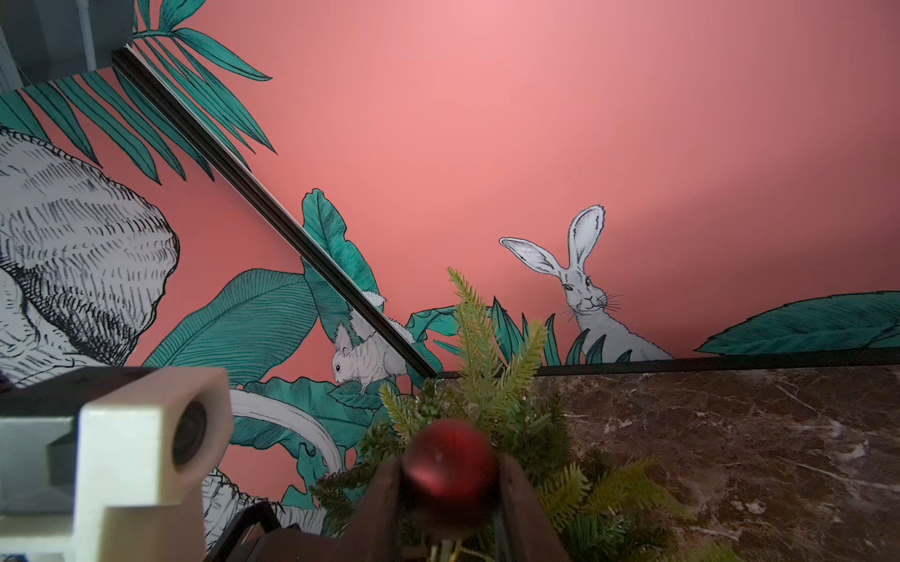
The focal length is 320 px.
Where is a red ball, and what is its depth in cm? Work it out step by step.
Location: (451, 467)
Edge pixels: (403, 478), (498, 478)
Size in pixels = 498 - 403 = 95 px
Real size ~ 2.4 cm
Depth = focal length * real size / size in pixels = 320 * 2.4 / 95 = 8.1 cm
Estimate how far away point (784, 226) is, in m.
0.335
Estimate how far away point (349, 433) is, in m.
0.758
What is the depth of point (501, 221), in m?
0.495
